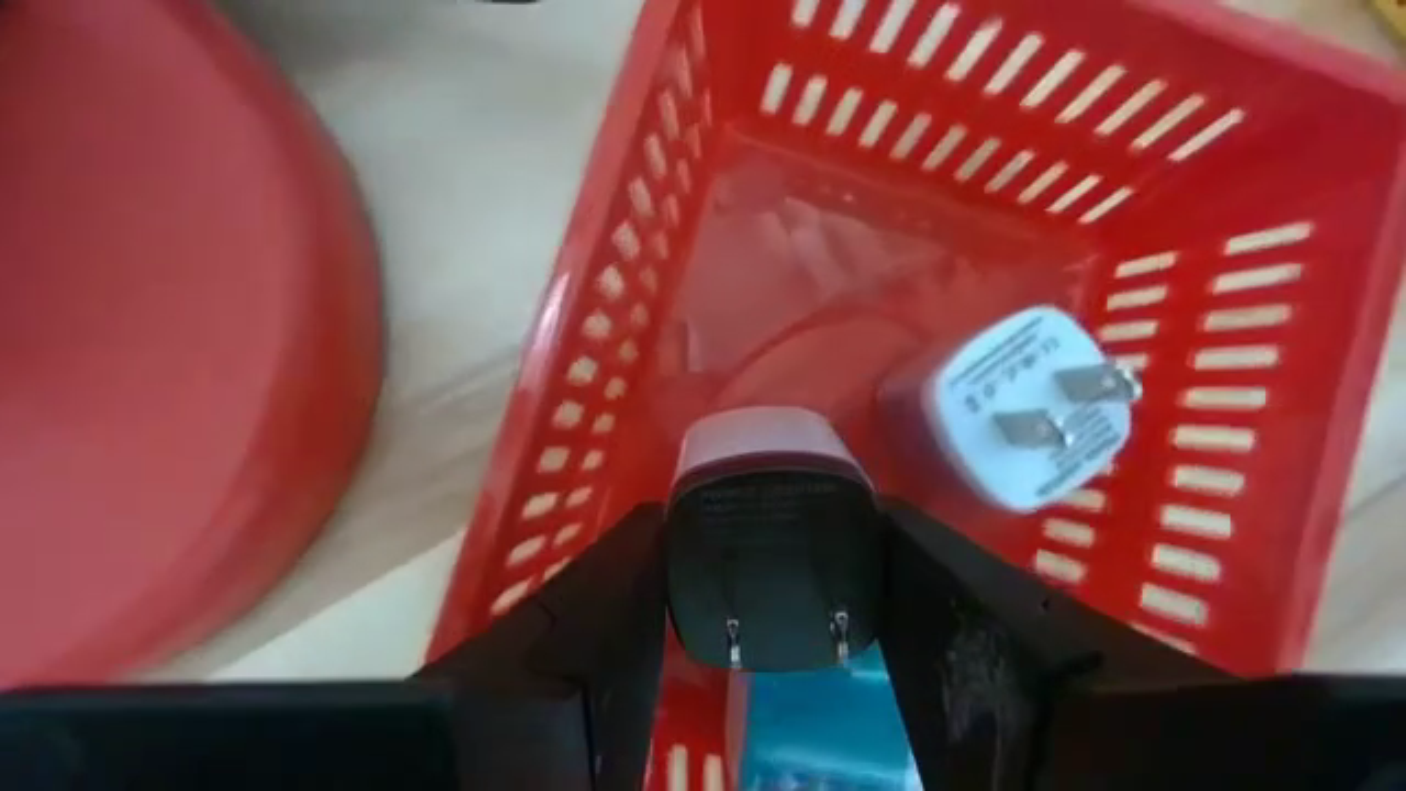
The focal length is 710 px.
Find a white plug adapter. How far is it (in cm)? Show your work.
Position in the image: (1011, 407)
Edge pixels: (962, 346), (1099, 472)
Size in the image = sqrt((1099 - 962)**2 + (472 - 346)**2) = 186 px
True size ~ 3.1 cm
Depth = focal length * true size / size in the image = 710 * 3.1 / 186 = 11.8 cm
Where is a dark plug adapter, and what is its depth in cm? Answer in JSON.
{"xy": [770, 539], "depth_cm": 9.4}
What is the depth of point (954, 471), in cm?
12.3
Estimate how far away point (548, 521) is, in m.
0.11
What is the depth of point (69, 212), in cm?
11.7
